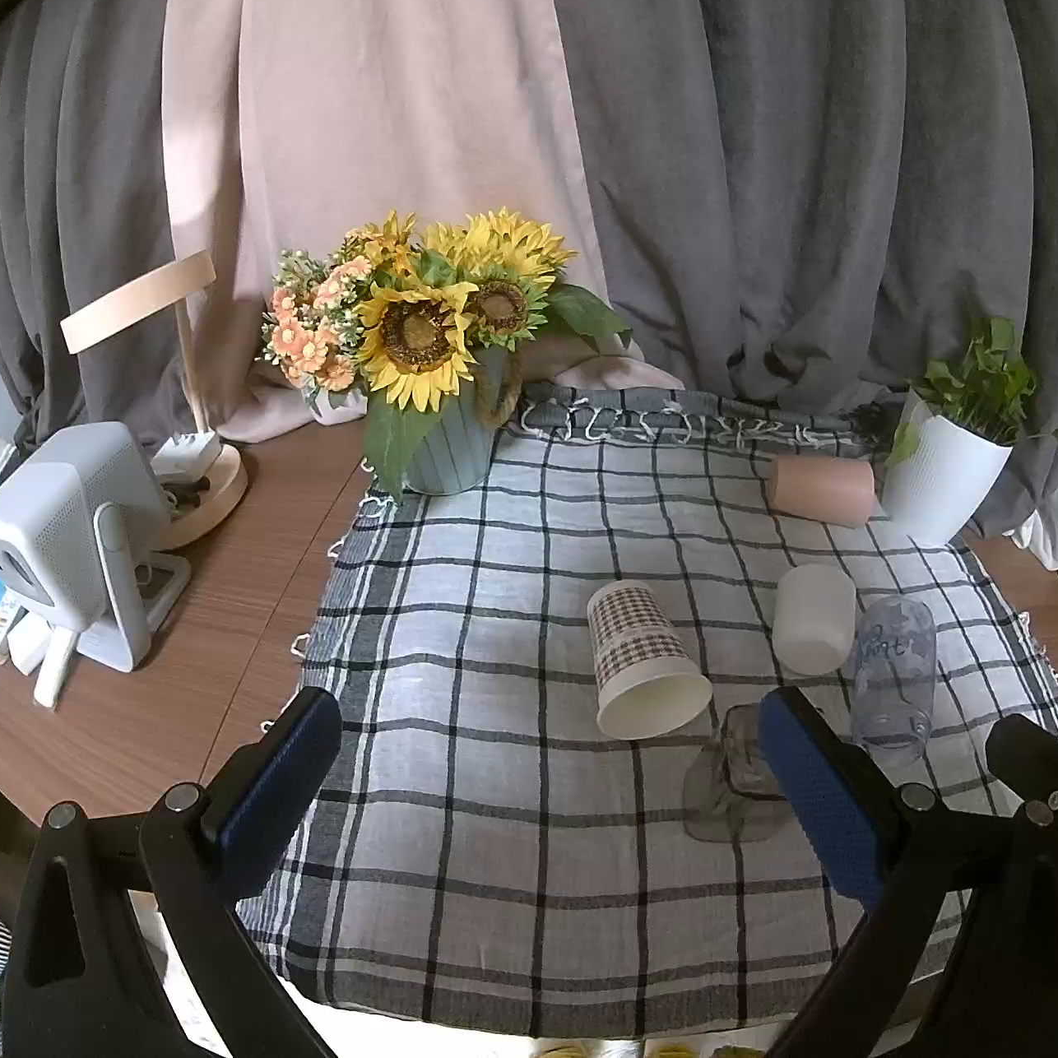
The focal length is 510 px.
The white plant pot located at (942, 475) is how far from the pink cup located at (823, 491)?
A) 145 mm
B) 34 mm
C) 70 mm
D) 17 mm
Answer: A
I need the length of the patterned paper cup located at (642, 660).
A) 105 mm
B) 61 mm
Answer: A
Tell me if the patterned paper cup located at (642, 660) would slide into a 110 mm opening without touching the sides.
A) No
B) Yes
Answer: B
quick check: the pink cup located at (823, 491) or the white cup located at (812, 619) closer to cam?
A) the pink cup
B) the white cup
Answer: B
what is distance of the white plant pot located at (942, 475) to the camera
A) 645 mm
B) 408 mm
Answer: B
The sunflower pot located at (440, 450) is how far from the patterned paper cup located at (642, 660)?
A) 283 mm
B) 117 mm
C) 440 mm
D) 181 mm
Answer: A
